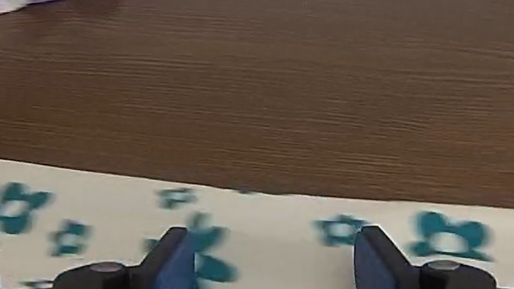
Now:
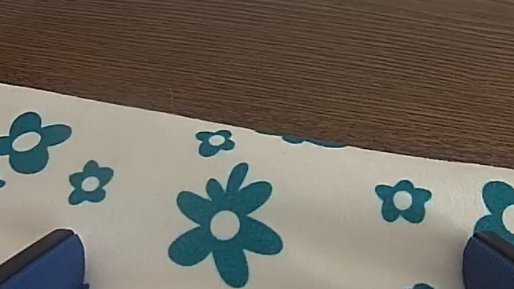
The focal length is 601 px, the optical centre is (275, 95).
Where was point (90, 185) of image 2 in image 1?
[68, 240]
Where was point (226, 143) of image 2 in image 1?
[188, 198]
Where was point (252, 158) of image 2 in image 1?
[212, 208]
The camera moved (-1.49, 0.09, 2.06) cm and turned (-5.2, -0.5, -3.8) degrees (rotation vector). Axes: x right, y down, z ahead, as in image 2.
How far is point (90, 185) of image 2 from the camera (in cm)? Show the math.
In image 1: (68, 240)
Lens distortion: too large to triangulate
Estimated depth: about 16.7 cm
